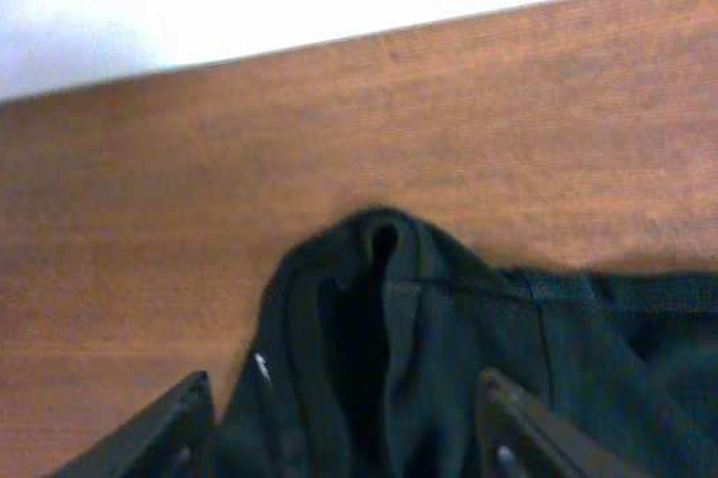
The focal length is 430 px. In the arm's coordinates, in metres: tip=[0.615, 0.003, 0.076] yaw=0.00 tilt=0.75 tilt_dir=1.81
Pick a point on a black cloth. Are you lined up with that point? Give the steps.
Black cloth: at (634, 351)
Spot straight below the gripper: (388, 378)
Offset right in the image ≈ 0.088 m
Offset up in the image ≈ 0.010 m
Image right, in the arm's axes = (cos(yaw), sin(yaw)) = (cos(0.00), sin(0.00)) = (1.000, 0.000)
Image up, in the arm's axes = (-sin(yaw), cos(yaw)) = (0.000, 1.000)
Move = offset right * image right + offset up * image up = 0.088 * (1.000, 0.000) + 0.010 * (0.000, 1.000) = (0.088, 0.010) m
Target = tip + move = (0.615, 0.003) + (0.088, 0.010) = (0.703, 0.013) m
Length of the move = sqrt(0.088^2 + 0.010^2) = 0.089 m
Lined up (within 0.02 m)? 0.089 >= 0.02, so no
